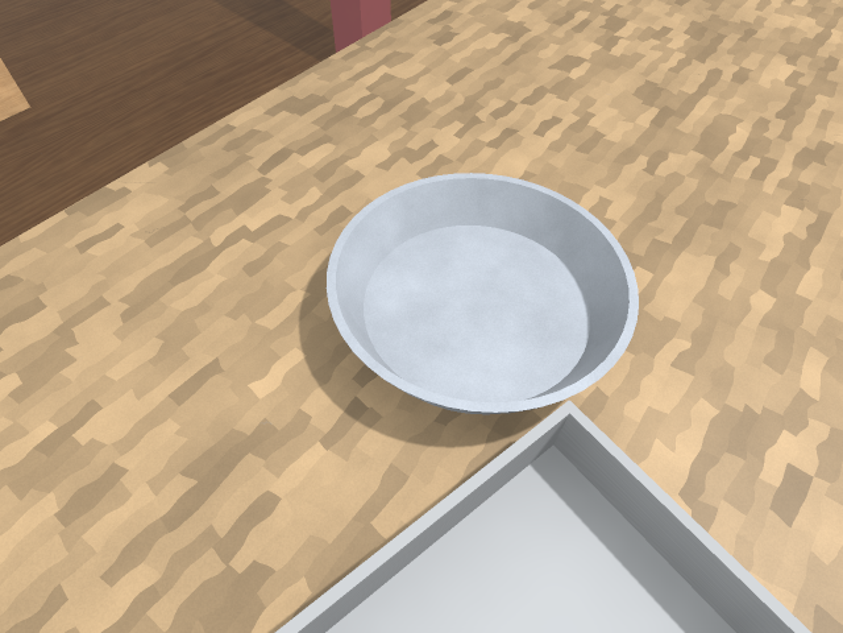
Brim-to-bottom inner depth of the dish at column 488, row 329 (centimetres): 2.4 centimetres
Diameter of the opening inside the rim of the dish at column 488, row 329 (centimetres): 13.5 centimetres
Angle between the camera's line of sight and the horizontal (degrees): 53 deg
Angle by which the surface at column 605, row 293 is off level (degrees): 65 deg
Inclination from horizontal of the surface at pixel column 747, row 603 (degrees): 90 deg
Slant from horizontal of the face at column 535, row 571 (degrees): 0 deg
